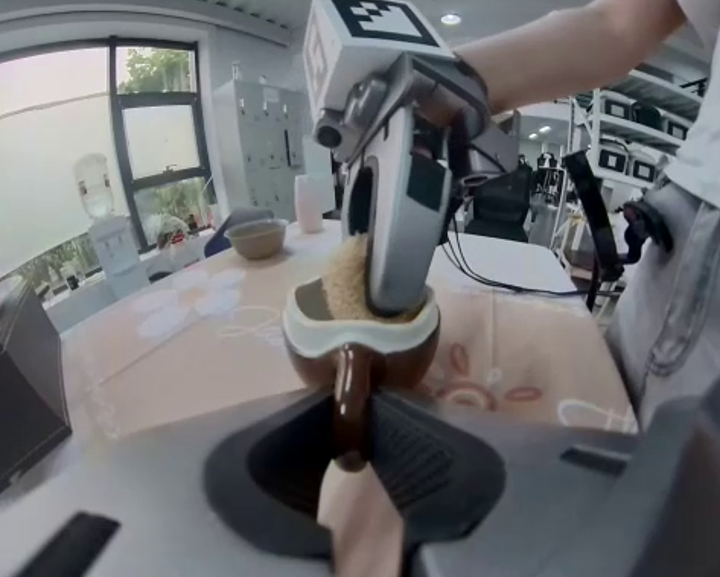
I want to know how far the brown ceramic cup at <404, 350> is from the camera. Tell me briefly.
4.6 inches, roughly.
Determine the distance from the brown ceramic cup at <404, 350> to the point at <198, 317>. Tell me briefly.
About 9.4 inches.
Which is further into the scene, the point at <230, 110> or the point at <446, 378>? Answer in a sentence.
The point at <230, 110> lies farther out.
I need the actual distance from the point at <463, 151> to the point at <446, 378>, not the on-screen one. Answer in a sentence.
I'd say 6.3 inches.
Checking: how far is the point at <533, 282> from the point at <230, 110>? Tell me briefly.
~99.8 inches
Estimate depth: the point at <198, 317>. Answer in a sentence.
That's 9.1 inches.
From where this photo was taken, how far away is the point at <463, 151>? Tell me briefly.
Close to 5.1 inches.
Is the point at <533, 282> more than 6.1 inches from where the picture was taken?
yes
